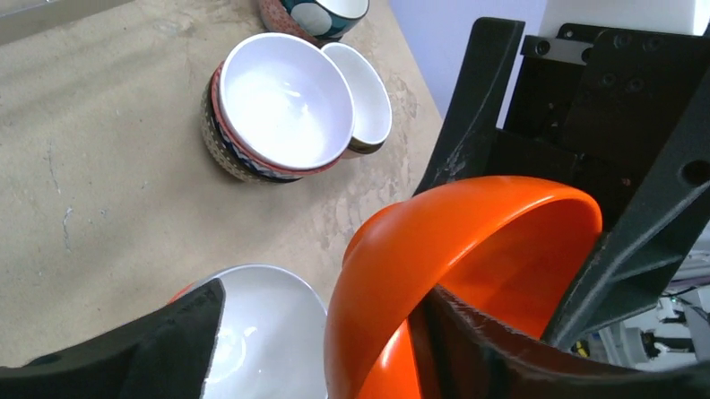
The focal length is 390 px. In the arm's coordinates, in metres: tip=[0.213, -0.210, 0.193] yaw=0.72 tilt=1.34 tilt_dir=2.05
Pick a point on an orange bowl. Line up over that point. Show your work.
Orange bowl: at (481, 228)
Spot straight below the gripper: (139, 329)
Gap right in the picture ≈ -0.012 m (measured in the arm's xy plane; from this camera angle, the point appears right of the landing spot)
Gap up in the picture ≈ -0.001 m
Picture right, in the arm's axes = (cos(yaw), sin(yaw)) = (cos(0.72), sin(0.72)) = (0.752, 0.659)
Picture up, in the arm's axes = (-sin(yaw), cos(yaw)) = (-0.659, 0.752)
Move = gap right · picture right + gap up · picture up = -0.012 · (0.752, 0.659) + (-0.001) · (-0.659, 0.752) = (-0.008, -0.009) m
Target = tip + move = (0.213, -0.210) + (-0.008, -0.009) = (0.205, -0.219) m
Length of the move = √((-0.008)² + (-0.009)²) = 0.012 m
Already lined up (within 0.02 m)? 0.012 < 0.02, so yes
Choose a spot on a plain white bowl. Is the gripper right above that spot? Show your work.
Plain white bowl: at (286, 102)
Spot straight below the gripper: (139, 329)
Gap right in the picture ≈ 0.060 m
Gap up in the picture ≈ 0.191 m
Picture right, in the arm's axes = (cos(yaw), sin(yaw)) = (cos(0.72), sin(0.72)) = (0.752, 0.659)
Picture up, in the arm's axes = (-sin(yaw), cos(yaw)) = (-0.659, 0.752)
Move = gap right · picture right + gap up · picture up = 0.060 · (0.752, 0.659) + 0.191 · (-0.659, 0.752) = (-0.081, 0.183) m
Target = tip + move = (0.213, -0.210) + (-0.081, 0.183) = (0.132, -0.027) m
Length of the move = √((-0.081)² + 0.183²) = 0.200 m
Lined up (within 0.02 m)? 0.200 ≥ 0.02, so no
